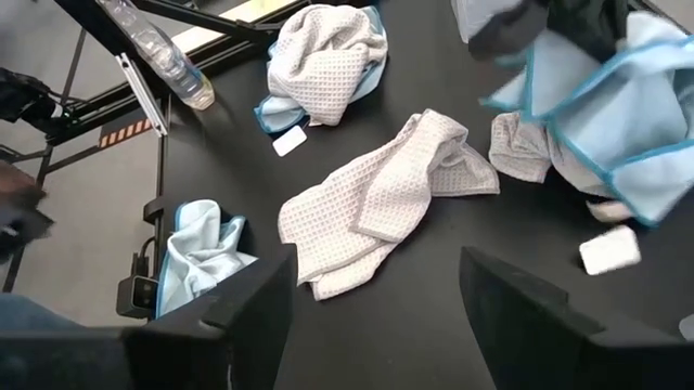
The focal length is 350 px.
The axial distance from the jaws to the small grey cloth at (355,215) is thirty centimetres.
